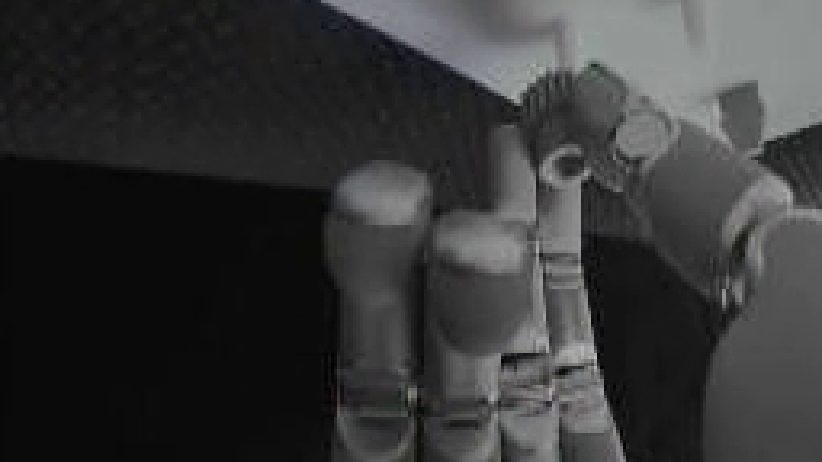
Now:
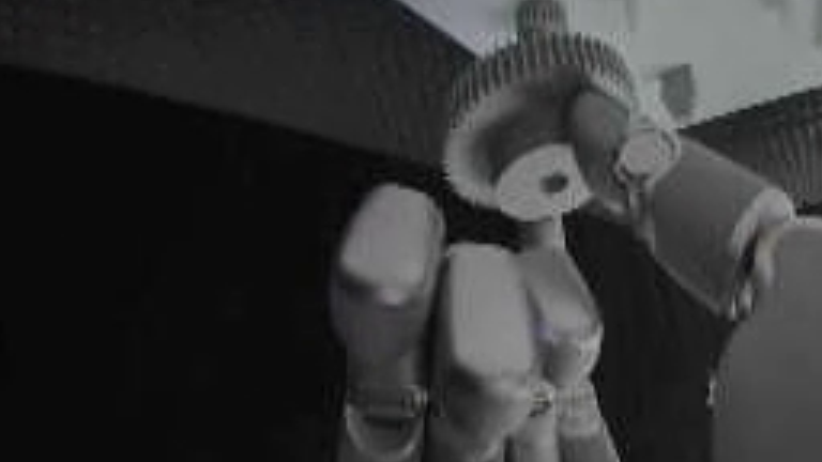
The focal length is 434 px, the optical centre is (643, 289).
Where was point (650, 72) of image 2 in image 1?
[709, 92]
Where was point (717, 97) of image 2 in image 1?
[787, 116]
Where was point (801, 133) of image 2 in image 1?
out of view
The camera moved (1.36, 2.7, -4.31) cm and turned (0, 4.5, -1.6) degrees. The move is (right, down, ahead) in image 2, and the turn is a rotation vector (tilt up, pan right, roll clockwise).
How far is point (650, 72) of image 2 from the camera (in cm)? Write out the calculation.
Match in image 1: (709, 92)
Lens distortion: too large to triangulate
Depth ≈ 23.2 cm
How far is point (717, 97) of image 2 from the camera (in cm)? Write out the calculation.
Match in image 1: (787, 116)
Lens distortion: too large to triangulate
Depth ≈ 27.7 cm
